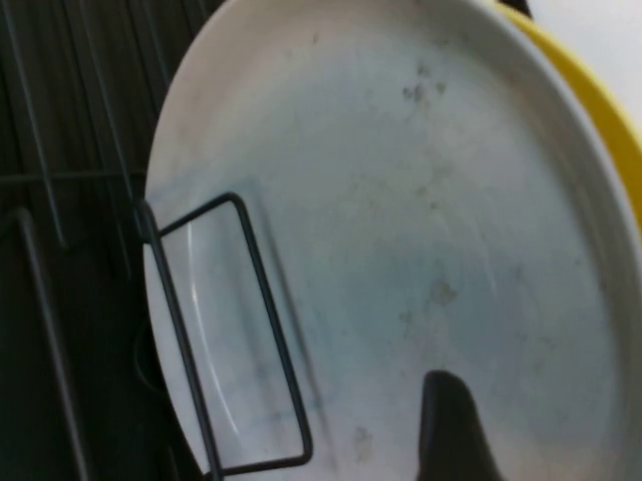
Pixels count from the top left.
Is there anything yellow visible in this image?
Yes, there is.
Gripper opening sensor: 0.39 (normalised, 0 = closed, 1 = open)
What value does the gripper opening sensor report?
The gripper opening sensor reports a normalised value of 0.39.
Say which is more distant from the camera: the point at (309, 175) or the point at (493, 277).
the point at (309, 175)
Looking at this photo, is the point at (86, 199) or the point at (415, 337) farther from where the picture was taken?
the point at (86, 199)
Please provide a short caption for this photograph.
A marked, pale plate rests in a dark wire rack.
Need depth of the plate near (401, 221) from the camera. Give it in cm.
16.1cm
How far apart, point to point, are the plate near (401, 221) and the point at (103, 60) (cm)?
17.8cm
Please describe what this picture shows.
The picture shows a close view of a whitish plate with dark smudges held in a black wire rack, with a yellow rim visible behind it and a blurry dark object at the lower edge.
